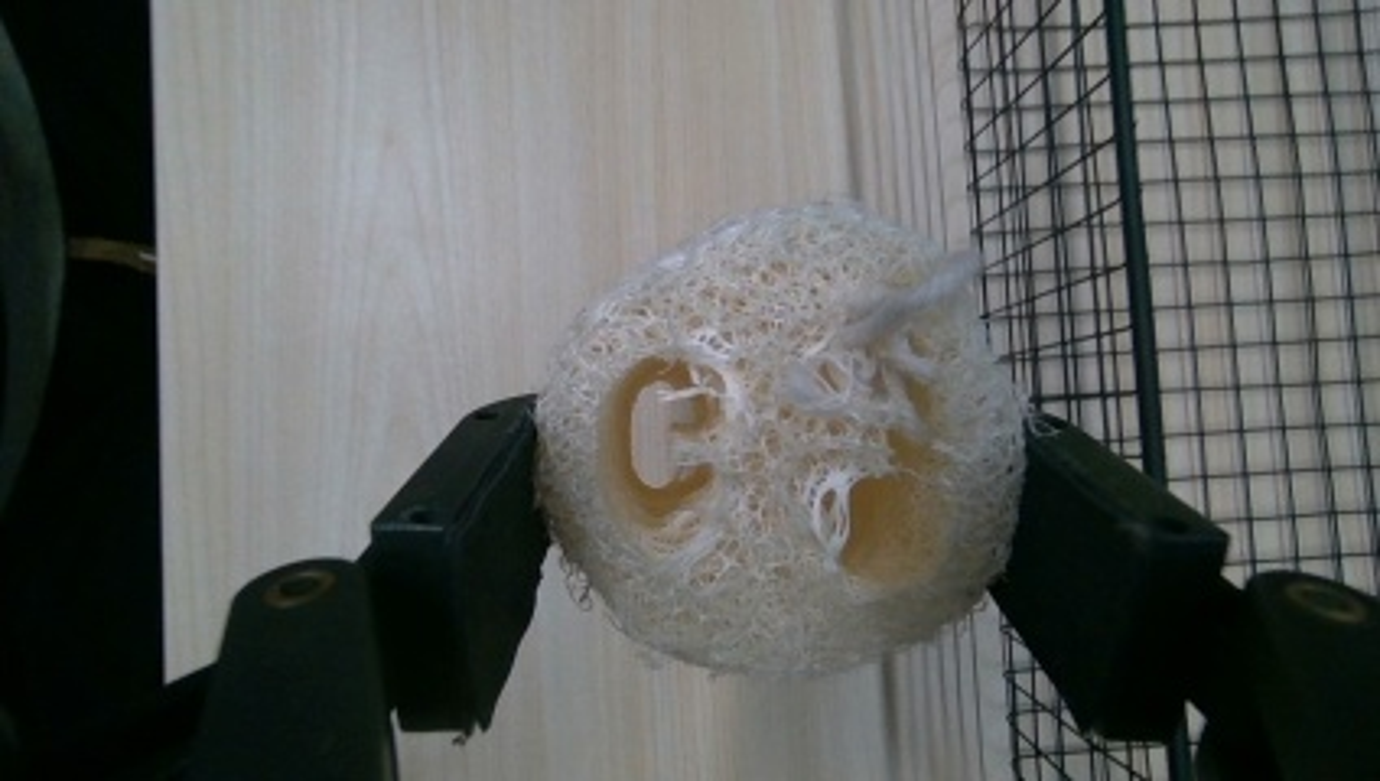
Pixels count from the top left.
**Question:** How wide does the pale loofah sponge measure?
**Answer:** 5.4 centimetres

